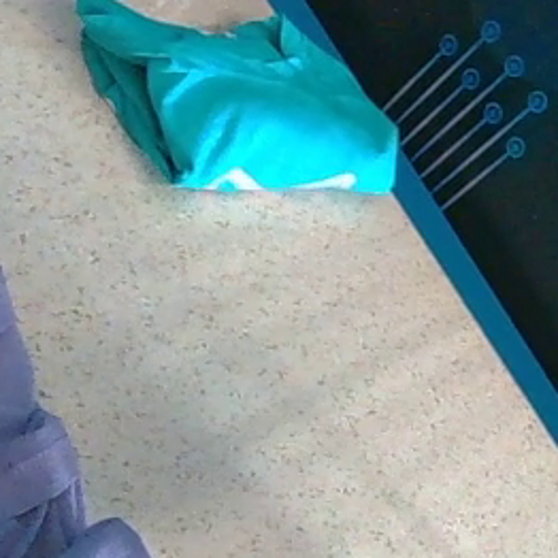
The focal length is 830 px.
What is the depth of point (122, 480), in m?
0.447
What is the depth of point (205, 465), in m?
0.485
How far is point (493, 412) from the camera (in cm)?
68.4
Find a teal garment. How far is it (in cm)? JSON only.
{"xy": [250, 107], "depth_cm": 55.8}
